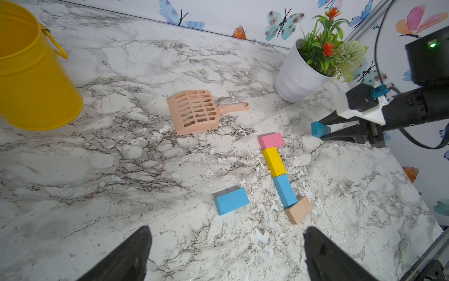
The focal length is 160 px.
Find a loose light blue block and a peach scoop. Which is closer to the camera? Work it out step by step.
Loose light blue block: at (231, 200), depth ≈ 27.8 cm
Peach scoop: at (194, 112), depth ≈ 31.5 cm
Comparison: 27.8 < 31.5
Closer to the camera: loose light blue block
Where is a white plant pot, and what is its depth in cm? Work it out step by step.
Pixel: (296, 78)
Edge pixels: (282, 63), (312, 93)
Apparent span = √((312 − 282)² + (93 − 63)²) = 42 px
Actual span ≈ 11.1 cm
Distance from the camera = focal length × actual span ÷ apparent span = 160 × 11.1 ÷ 42 = 42.3 cm
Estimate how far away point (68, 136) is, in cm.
24.5
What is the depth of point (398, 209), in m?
0.450
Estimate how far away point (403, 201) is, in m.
0.474
